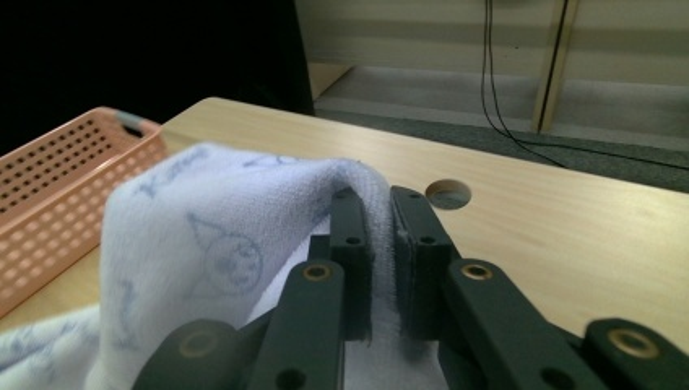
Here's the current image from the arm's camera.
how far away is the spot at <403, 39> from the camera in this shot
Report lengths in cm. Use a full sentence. The distance from the camera to the spot at <403, 39> is 142.3 centimeters.
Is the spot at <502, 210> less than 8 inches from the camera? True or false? False
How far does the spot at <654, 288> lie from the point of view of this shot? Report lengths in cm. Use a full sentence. The spot at <654, 288> lies at roughly 27.1 centimeters from the camera.
